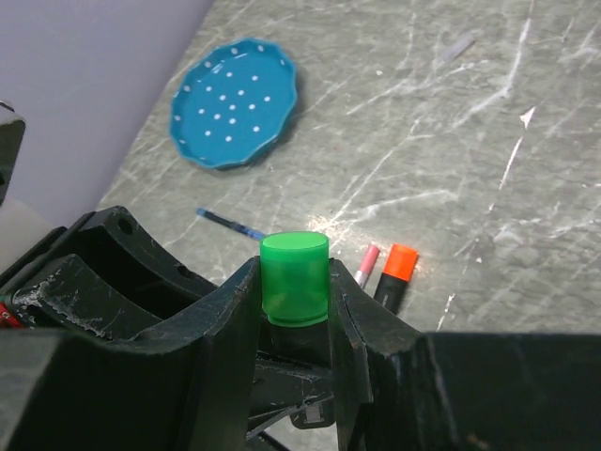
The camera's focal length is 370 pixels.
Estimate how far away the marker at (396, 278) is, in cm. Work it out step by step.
Actual size ≈ 2.7 cm
Opposite edges: (382, 274), (408, 283)
Size in pixels = sqrt((408 - 382)^2 + (283 - 274)^2) = 28 px
Distance = focal length * actual size / size in pixels = 370 * 2.7 / 28 = 35.7 cm
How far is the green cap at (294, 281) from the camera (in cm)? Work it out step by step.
Actual size ≈ 3.7 cm
Opposite edges: (293, 232), (296, 326)
Size in pixels = sqrt((296 - 293)^2 + (326 - 232)^2) = 94 px
Distance = focal length * actual size / size in pixels = 370 * 3.7 / 94 = 14.6 cm
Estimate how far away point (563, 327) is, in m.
0.32
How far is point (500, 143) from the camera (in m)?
0.39
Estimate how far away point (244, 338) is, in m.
0.10
